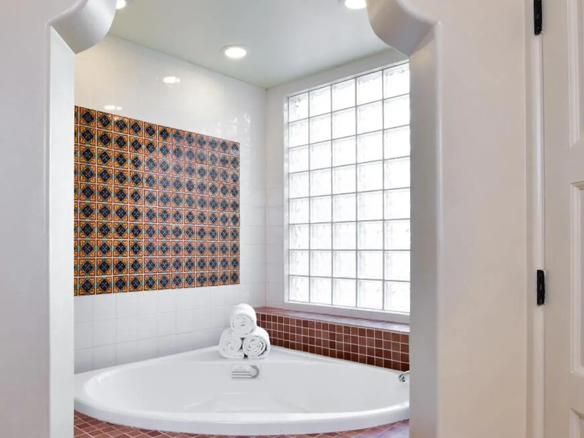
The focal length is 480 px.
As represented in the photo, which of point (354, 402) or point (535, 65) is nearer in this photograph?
point (535, 65)

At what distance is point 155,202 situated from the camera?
112 inches

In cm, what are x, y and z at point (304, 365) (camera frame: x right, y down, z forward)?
(6, 85, 276)

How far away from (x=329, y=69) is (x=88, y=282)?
2.08m

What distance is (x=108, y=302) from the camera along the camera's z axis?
2596 millimetres

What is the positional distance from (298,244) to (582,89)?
7.66ft

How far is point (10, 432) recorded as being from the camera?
132cm

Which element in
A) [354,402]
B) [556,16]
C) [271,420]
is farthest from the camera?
[354,402]

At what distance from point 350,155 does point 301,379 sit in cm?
146

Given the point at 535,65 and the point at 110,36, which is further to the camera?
the point at 110,36

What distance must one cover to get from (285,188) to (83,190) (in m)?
1.51

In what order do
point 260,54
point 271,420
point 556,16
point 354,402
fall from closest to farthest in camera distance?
point 556,16 → point 271,420 → point 354,402 → point 260,54

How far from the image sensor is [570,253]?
1359mm

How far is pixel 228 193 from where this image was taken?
3342mm

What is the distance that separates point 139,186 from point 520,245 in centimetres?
202

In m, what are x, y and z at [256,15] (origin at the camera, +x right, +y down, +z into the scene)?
(-0.19, -1.04, 2.55)

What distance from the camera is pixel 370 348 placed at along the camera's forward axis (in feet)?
8.87

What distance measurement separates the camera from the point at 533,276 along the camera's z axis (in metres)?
1.50

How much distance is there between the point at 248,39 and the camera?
2.83m

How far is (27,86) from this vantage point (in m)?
1.39

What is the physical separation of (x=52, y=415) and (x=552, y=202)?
1.59m

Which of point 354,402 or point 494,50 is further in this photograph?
point 354,402

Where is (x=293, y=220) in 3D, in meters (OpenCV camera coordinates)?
(-0.01, 0.01, 3.55)
